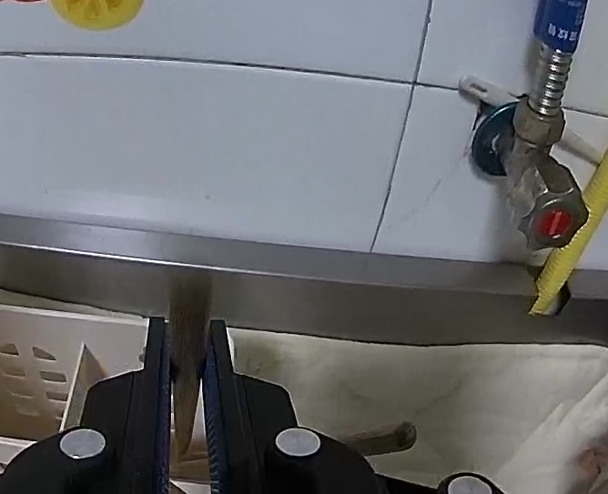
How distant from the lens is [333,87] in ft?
0.876

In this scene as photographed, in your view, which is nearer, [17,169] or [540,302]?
[17,169]

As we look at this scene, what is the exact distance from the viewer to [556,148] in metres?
0.292

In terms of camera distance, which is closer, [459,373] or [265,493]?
[265,493]

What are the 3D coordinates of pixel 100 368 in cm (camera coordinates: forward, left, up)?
(25.1, 9.5, -6.0)

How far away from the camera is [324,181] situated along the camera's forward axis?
0.996 feet

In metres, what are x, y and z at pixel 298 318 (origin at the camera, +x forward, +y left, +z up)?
(0.338, 0.002, -0.043)

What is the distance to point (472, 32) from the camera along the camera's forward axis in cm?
24.7

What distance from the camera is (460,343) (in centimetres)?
35.5

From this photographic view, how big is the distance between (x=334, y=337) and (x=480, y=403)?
11.6 cm

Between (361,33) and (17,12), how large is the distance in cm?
16.8

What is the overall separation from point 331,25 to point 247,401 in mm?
197

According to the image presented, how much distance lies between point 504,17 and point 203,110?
0.158 metres

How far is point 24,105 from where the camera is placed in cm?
26.6

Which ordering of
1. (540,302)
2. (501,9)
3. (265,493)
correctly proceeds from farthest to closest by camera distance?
1. (540,302)
2. (501,9)
3. (265,493)

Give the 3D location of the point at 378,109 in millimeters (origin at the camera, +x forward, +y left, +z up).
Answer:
(275, -39, 68)

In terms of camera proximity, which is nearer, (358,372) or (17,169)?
(17,169)

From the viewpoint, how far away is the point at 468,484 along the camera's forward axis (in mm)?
74

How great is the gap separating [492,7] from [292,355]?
0.227 m

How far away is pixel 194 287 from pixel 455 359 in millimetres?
175

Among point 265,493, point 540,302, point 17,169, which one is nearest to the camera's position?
point 265,493

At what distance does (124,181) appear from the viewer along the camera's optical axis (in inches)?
11.86

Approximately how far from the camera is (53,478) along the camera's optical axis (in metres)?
0.067
